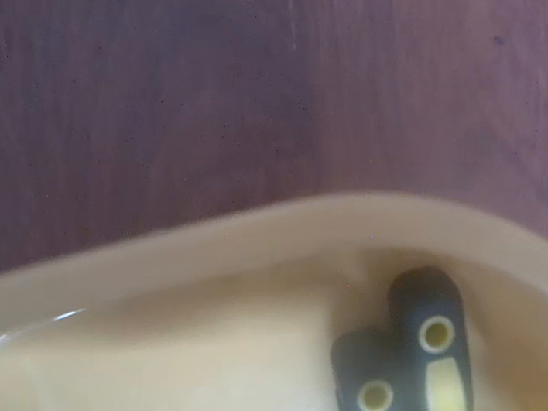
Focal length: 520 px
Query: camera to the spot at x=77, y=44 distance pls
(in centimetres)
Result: About 12.5 centimetres.
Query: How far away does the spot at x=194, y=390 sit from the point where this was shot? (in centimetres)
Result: About 13.3 centimetres.
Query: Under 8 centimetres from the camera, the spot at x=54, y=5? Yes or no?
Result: No.
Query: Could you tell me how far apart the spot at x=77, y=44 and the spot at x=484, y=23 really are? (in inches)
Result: About 3.7 inches.
